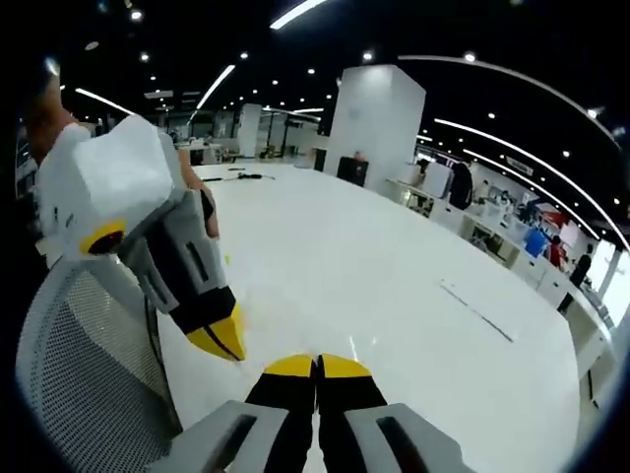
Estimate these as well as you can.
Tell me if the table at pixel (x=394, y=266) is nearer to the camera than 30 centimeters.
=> No.
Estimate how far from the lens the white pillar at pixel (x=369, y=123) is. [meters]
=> About 2.012 meters from the camera.
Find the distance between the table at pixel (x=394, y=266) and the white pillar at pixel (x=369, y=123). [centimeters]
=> 216.3 centimeters or so.
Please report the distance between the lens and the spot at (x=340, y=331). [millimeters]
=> Somewhere near 290 millimeters.
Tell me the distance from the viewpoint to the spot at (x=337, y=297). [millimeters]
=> 356 millimeters from the camera.
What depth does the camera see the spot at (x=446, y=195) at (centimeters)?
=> Close to 187.0 centimeters.
